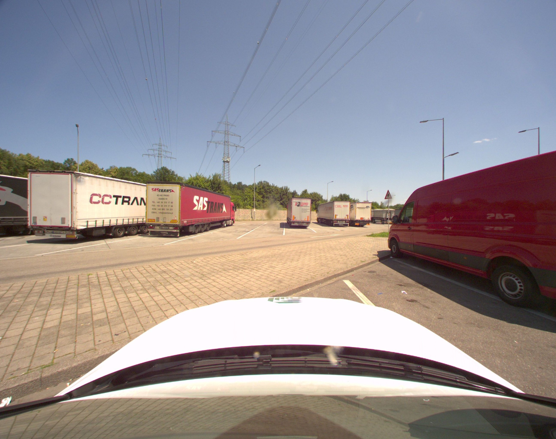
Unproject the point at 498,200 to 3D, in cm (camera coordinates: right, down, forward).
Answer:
(405, -32, 389)

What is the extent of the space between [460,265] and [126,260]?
9972mm

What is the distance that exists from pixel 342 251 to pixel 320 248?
97 centimetres

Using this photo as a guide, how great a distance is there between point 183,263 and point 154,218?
10824mm

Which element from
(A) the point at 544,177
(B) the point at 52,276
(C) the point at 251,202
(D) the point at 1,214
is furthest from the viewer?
(C) the point at 251,202

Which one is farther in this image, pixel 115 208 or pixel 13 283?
pixel 115 208

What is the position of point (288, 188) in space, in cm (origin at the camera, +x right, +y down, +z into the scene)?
(206, -904, 6305)

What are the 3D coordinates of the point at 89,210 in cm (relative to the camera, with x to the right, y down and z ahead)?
(-1138, -45, 1230)

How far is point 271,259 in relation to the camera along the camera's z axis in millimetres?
7125

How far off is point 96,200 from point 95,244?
274cm

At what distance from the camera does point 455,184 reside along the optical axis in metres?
5.01

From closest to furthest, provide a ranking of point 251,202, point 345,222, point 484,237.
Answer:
point 484,237, point 345,222, point 251,202

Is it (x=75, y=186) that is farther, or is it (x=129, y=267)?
(x=75, y=186)

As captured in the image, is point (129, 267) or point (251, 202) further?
point (251, 202)

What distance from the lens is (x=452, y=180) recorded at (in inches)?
204

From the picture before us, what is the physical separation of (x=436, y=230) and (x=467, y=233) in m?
1.07

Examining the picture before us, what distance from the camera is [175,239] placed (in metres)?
14.8

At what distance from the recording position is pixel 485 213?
4130 mm

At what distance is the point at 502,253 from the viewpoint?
146 inches

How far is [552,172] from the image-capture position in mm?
3088

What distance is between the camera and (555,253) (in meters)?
2.98

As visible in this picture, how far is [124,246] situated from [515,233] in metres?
14.9

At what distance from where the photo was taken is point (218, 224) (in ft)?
77.5
